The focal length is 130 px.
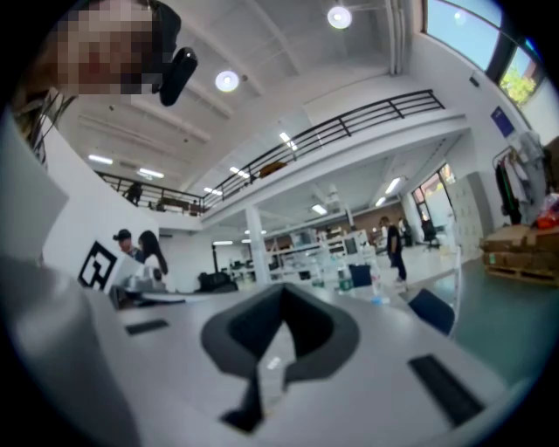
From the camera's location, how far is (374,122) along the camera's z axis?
205.5 centimetres

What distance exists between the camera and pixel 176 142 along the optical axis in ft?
14.296

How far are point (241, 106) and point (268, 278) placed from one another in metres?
5.913

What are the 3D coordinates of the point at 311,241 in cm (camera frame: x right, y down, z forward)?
(53.2, 41.5, 244.6)

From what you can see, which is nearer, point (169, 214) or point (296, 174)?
point (296, 174)

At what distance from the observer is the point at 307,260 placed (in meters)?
2.421

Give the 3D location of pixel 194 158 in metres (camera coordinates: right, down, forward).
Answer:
(-4.390, -3.019, 5.433)

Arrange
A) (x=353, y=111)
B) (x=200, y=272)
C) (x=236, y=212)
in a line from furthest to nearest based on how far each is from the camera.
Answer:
1. (x=200, y=272)
2. (x=236, y=212)
3. (x=353, y=111)

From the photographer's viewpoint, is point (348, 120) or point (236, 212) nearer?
point (348, 120)

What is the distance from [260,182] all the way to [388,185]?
13.003 feet

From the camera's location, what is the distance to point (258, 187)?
290.5 cm

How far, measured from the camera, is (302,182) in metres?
2.492

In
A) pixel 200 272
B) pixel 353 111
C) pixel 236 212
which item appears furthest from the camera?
pixel 200 272

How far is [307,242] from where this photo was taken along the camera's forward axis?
245.8 centimetres

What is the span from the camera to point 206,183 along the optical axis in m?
6.914

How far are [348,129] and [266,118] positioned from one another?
2.525m

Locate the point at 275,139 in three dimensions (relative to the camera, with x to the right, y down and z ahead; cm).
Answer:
(-32.9, -340.7, 507.0)

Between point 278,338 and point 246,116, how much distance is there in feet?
18.034

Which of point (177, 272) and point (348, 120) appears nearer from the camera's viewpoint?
point (348, 120)

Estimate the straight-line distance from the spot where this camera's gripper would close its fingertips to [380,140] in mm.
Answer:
2801

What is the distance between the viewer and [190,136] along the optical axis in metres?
4.410

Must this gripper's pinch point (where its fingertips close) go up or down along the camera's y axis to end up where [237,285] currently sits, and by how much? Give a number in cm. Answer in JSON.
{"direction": "down", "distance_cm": 73.6}

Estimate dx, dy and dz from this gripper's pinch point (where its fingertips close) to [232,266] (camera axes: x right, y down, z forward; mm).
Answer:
(-3110, 2861, 7460)

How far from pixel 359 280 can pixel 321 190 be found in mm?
3022

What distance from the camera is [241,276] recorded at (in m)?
7.772

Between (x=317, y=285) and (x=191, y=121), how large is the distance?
258.15 inches

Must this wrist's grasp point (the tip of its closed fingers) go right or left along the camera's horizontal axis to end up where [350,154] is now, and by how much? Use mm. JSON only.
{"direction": "right", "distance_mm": 1209}
